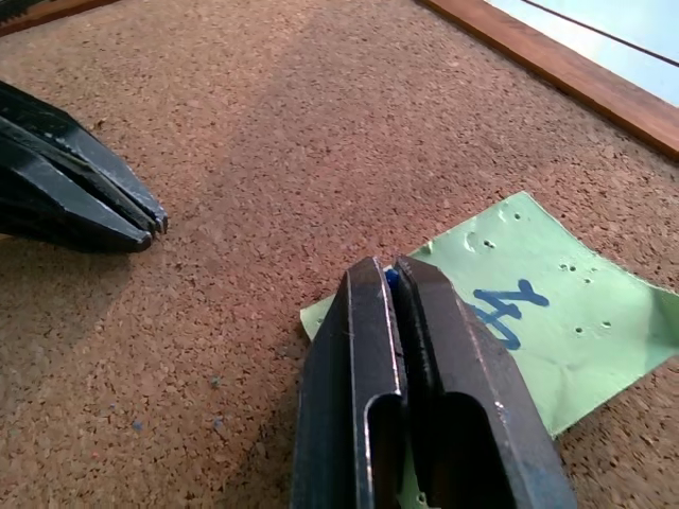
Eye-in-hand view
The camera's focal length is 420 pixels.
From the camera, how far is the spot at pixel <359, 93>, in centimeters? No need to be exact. The distance between the lens and the spot at pixel <359, 93> is 15 cm.
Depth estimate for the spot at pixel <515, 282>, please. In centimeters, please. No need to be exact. The spot at pixel <515, 282> sits 10 cm from the camera.
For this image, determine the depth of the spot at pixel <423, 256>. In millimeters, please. Measured from the camera, the spot at pixel <423, 256> is 110 mm away.
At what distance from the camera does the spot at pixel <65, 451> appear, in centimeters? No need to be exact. Measured from the camera, the spot at pixel <65, 451> is 9 cm away.
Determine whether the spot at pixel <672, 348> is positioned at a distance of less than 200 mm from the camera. yes
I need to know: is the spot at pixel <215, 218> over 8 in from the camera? no
